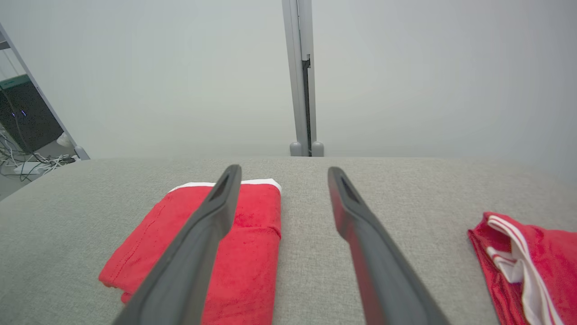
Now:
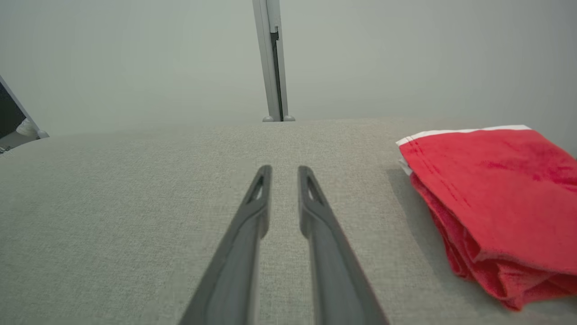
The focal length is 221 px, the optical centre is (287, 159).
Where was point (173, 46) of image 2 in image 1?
[205, 73]
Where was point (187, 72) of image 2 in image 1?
[217, 98]
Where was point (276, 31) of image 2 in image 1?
[307, 59]
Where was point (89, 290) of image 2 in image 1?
out of view
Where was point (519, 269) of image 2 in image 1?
out of view
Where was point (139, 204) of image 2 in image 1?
hidden
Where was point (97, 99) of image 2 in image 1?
[131, 120]
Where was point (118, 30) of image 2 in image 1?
[153, 57]
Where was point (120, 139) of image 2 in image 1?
[150, 172]
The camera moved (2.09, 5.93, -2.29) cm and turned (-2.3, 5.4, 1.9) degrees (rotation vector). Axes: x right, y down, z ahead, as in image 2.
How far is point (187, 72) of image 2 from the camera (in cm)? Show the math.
Same point in image 1: (217, 98)
Lens distortion: small
With the camera's turn undone = (217, 98) rotated by (2.3, -5.4, -1.9) degrees = (190, 89)
Shift in y = 89 - 72 = 17 px
Pixels from centre = 89 - 159 = -70 px
Depth = (focal length × move down - pixels from centre × move ahead) / shift = (221 × 5.93 - (-70) × (-2.29)) / 17 = (1310.53 - 160.3) / 17 = 1150.23 / 17 = 67.7 cm
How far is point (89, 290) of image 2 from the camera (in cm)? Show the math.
Same point in image 1: out of view, so can't triangulate
Depth ≈ 18.6 cm
